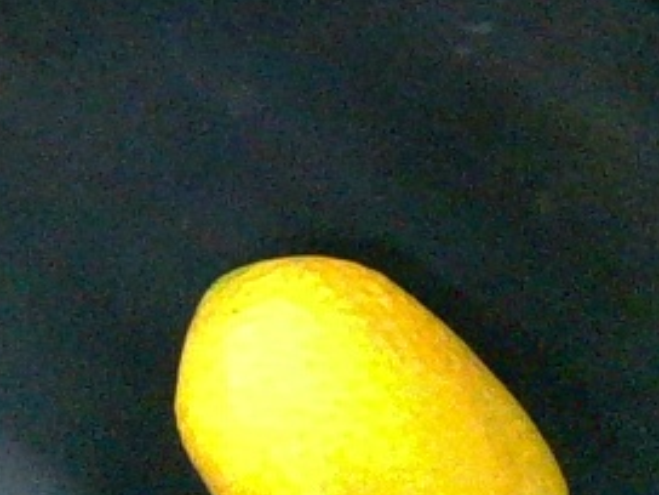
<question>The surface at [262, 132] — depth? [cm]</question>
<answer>The camera is 22.7cm from the surface at [262, 132].</answer>
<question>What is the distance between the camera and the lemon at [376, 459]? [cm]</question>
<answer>Roughly 16.2cm.</answer>
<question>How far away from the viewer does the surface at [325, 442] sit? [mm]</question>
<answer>Depth: 163mm.</answer>
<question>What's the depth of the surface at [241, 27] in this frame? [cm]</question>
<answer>Approximately 23.3cm.</answer>
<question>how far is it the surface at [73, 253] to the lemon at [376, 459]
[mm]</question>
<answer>approx 88mm</answer>
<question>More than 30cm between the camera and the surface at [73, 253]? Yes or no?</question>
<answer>no</answer>
